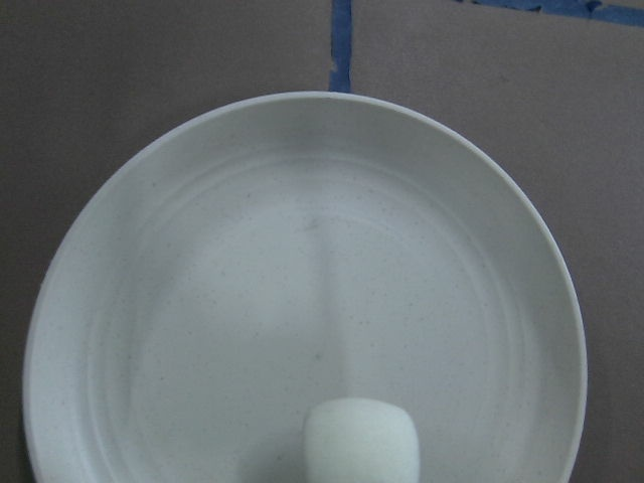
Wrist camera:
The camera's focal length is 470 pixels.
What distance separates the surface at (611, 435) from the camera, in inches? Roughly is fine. The surface at (611, 435) sits 8 inches from the camera.
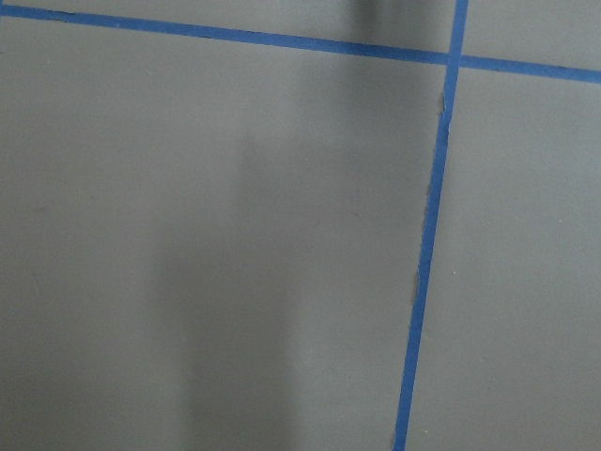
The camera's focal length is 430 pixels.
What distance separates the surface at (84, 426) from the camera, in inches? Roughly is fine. The surface at (84, 426) sits 15 inches from the camera.
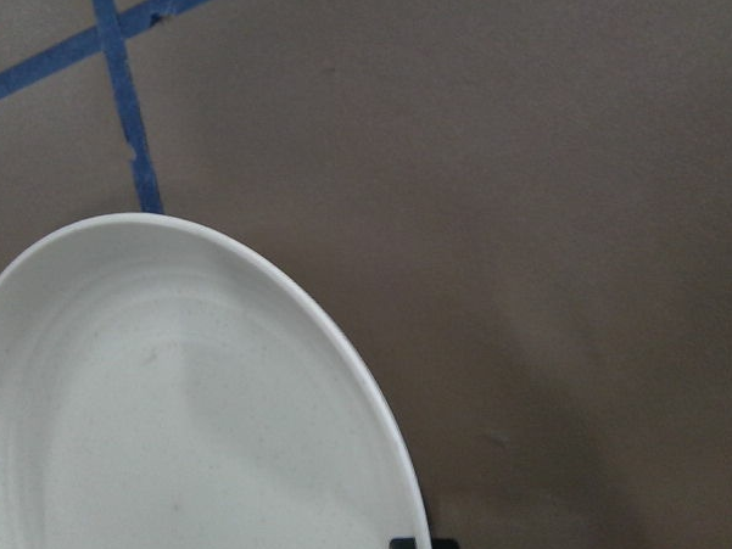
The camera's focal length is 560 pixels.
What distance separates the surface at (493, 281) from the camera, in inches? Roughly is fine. The surface at (493, 281) sits 7 inches from the camera.
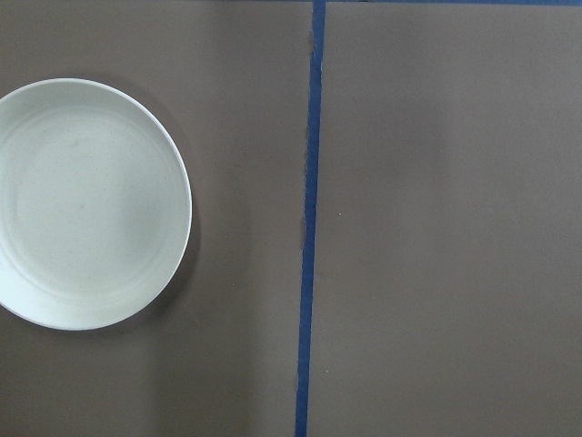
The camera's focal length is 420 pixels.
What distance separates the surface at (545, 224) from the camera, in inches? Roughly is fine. The surface at (545, 224) sits 13 inches from the camera.
